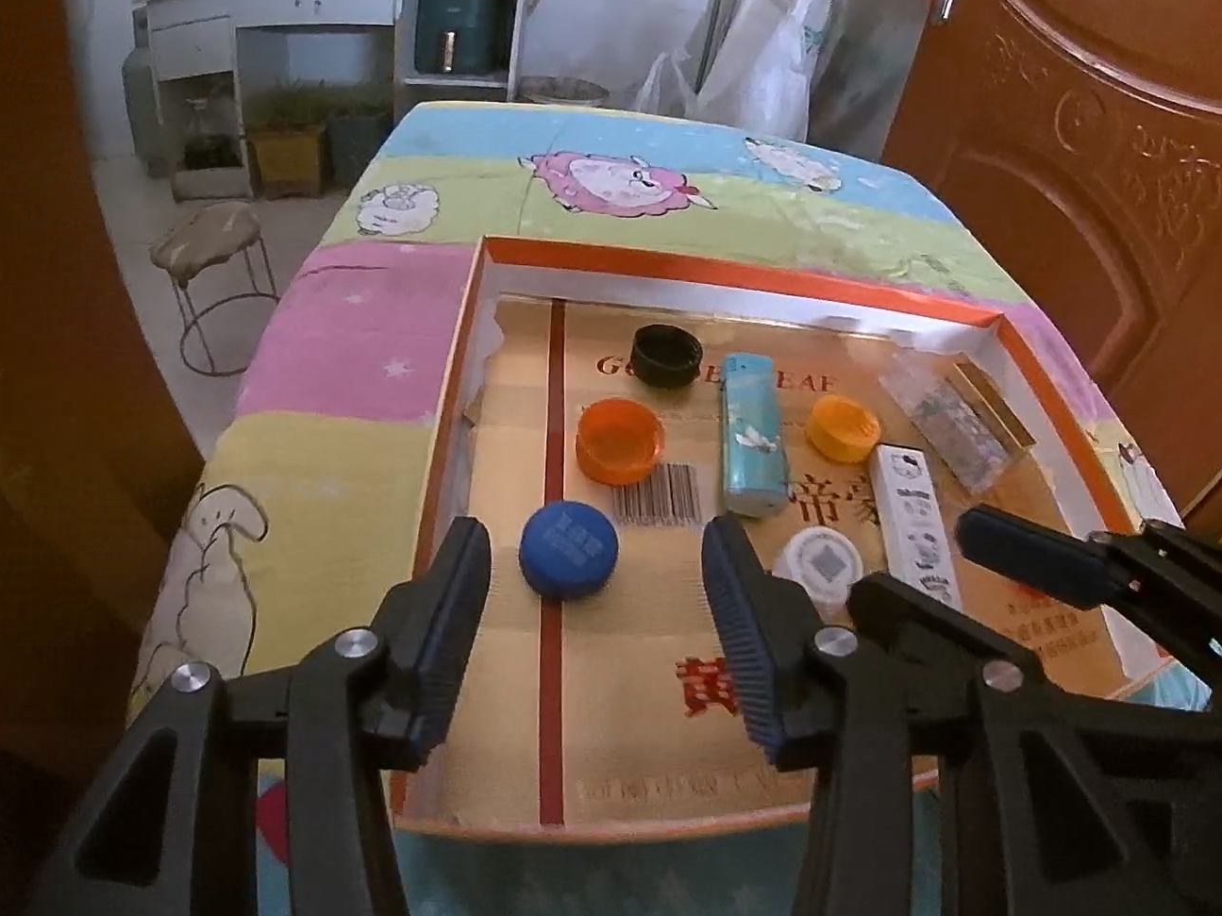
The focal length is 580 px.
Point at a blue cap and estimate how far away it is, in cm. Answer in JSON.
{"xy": [566, 549], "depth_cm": 16.3}
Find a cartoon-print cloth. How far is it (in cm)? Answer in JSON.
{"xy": [299, 528], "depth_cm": 16.7}
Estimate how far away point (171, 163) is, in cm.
142.0
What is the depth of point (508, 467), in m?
0.197
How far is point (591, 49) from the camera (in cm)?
171.6
